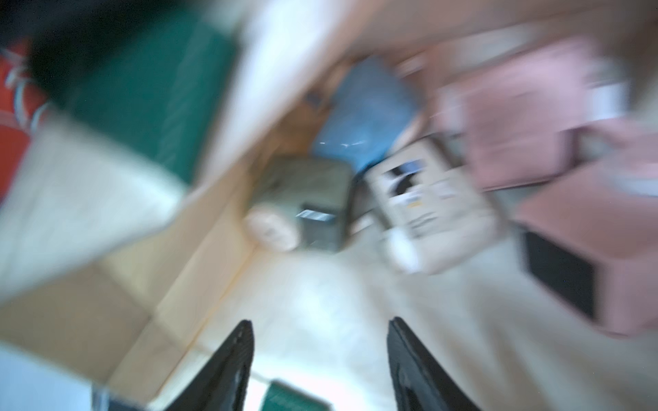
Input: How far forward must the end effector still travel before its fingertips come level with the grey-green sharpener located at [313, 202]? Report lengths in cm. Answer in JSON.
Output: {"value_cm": 8.9}
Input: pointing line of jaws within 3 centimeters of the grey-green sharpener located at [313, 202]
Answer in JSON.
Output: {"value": true}
